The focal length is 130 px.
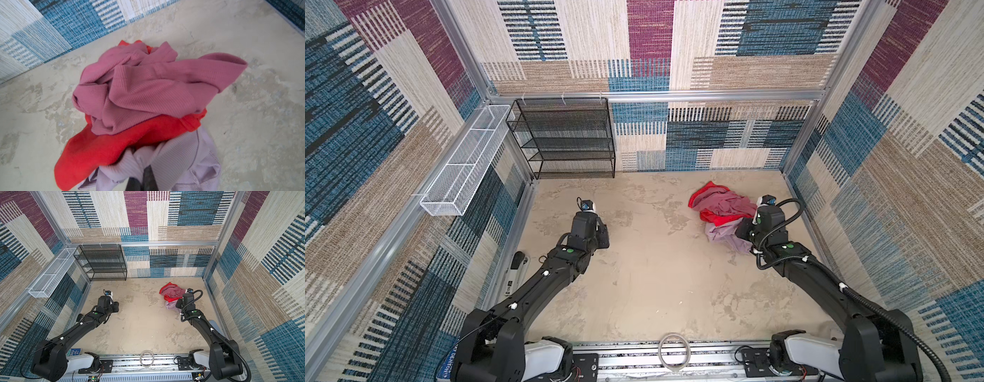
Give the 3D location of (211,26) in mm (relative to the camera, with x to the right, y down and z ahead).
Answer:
(137, -151, 319)

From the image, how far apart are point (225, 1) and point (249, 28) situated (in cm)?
10.1

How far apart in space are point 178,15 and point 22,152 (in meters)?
0.53

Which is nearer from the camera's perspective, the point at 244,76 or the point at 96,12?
the point at 244,76

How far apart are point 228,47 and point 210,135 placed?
179mm

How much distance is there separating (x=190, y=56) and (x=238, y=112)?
0.463 ft

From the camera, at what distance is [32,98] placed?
37.0 cm

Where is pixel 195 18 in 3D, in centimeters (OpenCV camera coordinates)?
(10.8, -18.3, 34.2)

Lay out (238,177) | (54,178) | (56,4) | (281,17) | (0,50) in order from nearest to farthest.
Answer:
(238,177) → (54,178) → (281,17) → (56,4) → (0,50)

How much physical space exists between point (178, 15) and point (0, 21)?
1.636 ft

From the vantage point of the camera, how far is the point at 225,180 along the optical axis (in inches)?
7.66

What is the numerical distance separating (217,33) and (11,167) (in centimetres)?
58.4

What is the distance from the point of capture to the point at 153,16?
0.39m

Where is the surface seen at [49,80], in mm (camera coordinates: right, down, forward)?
(-331, -44, 383)

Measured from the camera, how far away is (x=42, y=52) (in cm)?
42.1

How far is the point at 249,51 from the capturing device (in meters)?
0.27

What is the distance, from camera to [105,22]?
0.41m

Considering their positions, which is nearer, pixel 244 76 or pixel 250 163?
pixel 250 163

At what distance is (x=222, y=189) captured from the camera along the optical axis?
19.1cm

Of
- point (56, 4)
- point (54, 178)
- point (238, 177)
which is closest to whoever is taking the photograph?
point (238, 177)

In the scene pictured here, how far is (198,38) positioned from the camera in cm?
31.3

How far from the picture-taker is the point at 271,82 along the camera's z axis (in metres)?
0.24
